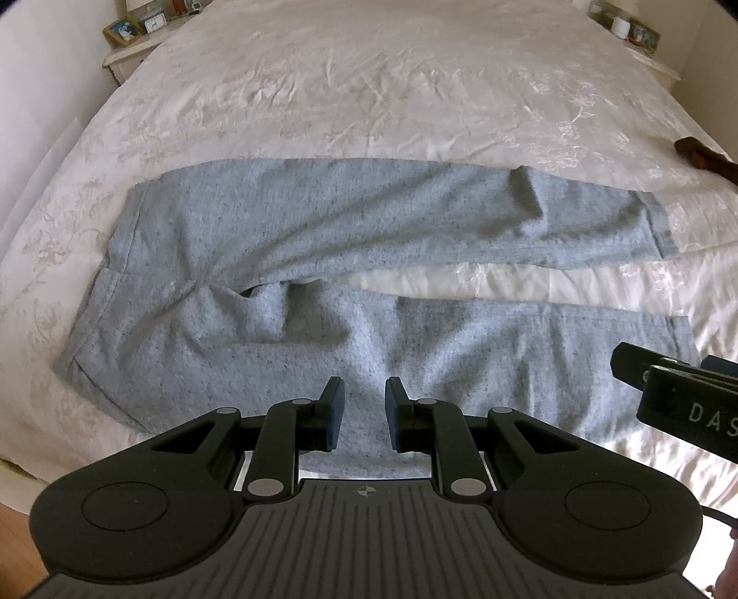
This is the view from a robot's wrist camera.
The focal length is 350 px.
Q: Depth of the spot at pixel column 611, row 107 from the viewer? Measure in millimeters.
A: Approx. 530 mm.
Q: Is the camera closer to the spot at pixel column 497, row 430 than to the spot at pixel column 651, row 248? Yes or no?
A: Yes.
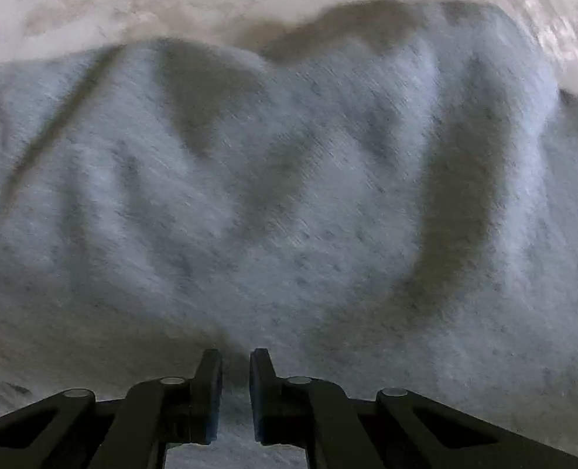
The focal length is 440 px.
Q: Depth of the spot at pixel column 238, row 289 from the viewer? Measure in millimeters.
A: Approx. 166 mm.
Q: Is the camera closer to the spot at pixel column 201, row 394 than to the spot at pixel column 390, row 341? Yes or no?
A: Yes.
